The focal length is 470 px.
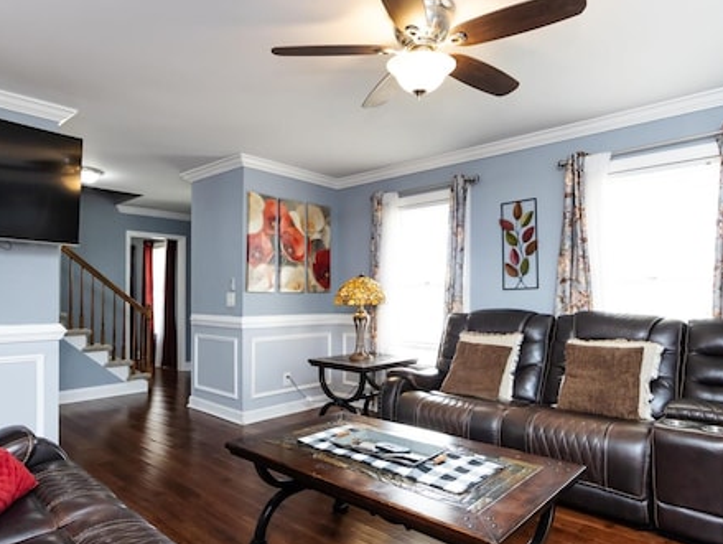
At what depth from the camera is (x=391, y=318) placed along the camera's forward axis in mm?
4793

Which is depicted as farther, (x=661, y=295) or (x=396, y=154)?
(x=396, y=154)

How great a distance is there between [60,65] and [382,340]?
11.3ft

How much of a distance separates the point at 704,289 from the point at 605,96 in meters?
1.43

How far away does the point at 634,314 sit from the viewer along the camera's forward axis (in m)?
3.23

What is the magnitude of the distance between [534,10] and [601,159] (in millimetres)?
2166

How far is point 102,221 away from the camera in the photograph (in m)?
6.26

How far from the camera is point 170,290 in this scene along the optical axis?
24.8 ft

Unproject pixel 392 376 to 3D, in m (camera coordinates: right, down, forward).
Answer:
(0.23, 0.78, 3.48)

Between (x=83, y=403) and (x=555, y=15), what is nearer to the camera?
(x=555, y=15)

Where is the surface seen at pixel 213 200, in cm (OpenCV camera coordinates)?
(-149, -71, 477)

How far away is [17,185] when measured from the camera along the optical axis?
9.59 ft

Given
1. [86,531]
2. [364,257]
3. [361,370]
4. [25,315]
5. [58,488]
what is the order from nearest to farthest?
1. [86,531]
2. [58,488]
3. [25,315]
4. [361,370]
5. [364,257]

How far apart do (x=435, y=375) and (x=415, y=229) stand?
1692 mm

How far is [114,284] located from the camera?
6193 mm

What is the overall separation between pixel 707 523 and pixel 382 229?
3.42 m

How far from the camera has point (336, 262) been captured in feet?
17.6

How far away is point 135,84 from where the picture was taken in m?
2.95

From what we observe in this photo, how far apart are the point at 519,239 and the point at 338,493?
2.87 meters

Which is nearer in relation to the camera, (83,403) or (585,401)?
(585,401)

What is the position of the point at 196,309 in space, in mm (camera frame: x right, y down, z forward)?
(-1722, 395, 4902)

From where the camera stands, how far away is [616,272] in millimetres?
3535

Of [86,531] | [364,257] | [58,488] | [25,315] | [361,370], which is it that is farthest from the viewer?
[364,257]
